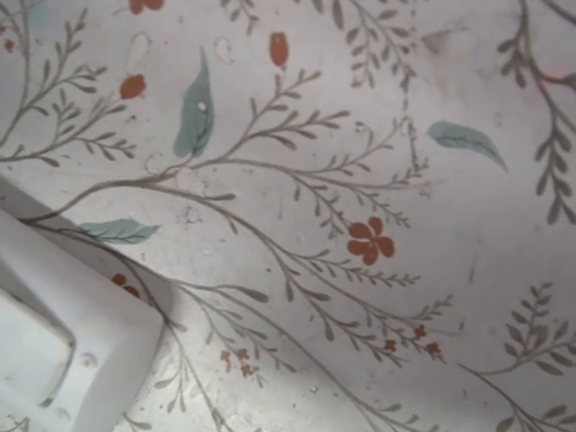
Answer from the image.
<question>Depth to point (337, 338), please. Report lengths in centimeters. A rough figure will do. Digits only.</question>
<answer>13</answer>
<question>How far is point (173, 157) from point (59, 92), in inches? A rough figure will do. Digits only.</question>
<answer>2</answer>
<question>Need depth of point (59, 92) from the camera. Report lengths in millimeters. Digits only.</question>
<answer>141</answer>
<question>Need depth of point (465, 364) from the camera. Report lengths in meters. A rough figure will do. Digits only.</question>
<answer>0.13</answer>
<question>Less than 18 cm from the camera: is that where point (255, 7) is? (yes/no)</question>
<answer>yes</answer>
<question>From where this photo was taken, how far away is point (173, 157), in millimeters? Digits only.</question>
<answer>138</answer>
